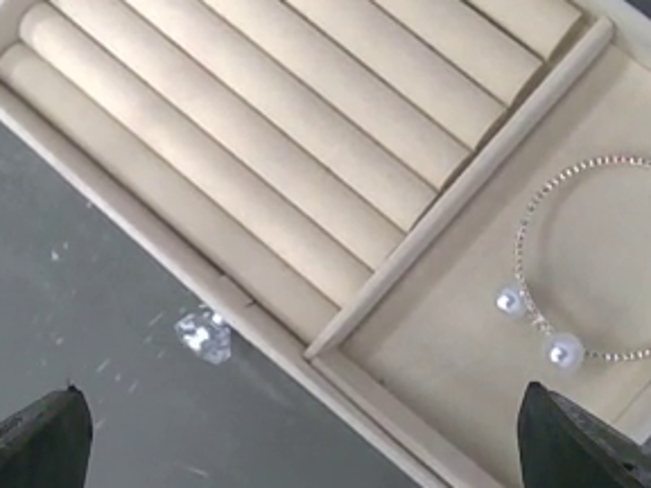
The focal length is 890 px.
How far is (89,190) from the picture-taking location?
0.27 m

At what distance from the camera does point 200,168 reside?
27.3 centimetres

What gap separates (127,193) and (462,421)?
0.12m

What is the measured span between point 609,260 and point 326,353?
8.6cm

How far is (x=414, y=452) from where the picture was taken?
24.9 centimetres

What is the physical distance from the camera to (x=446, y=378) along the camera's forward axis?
0.873 feet

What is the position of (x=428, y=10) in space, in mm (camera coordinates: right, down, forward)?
(29, -66, 254)

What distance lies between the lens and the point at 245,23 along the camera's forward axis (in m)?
0.27

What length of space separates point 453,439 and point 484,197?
0.240 ft

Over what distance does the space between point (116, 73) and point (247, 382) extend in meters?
0.11

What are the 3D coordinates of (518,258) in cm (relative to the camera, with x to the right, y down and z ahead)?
(5.4, 0.4, 25.0)

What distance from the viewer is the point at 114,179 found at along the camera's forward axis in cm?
28.1

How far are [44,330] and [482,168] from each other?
6.37 inches

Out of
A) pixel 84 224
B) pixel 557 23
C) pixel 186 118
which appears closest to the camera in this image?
pixel 557 23

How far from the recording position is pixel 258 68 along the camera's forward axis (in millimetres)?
268

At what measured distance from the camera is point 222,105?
27.1 centimetres

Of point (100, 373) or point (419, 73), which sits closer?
point (419, 73)

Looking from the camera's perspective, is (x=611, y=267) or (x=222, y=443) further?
(x=222, y=443)

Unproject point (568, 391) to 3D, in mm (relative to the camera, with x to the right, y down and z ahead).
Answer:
(71, 43, 257)

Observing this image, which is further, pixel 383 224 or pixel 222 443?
pixel 222 443

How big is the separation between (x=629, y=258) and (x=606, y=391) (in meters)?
0.04

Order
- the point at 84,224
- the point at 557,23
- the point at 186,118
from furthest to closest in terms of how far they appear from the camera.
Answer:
the point at 84,224
the point at 186,118
the point at 557,23

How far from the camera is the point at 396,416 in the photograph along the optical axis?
0.840ft
